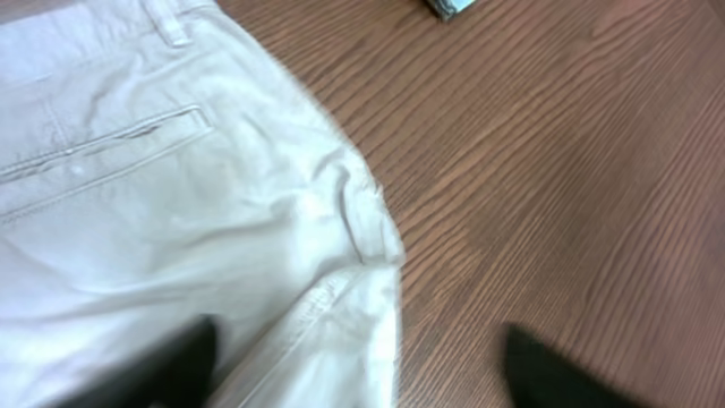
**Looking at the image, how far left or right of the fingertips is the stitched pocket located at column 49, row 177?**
left: 17.1 cm

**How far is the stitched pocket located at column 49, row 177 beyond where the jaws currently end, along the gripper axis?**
around 11.3 cm

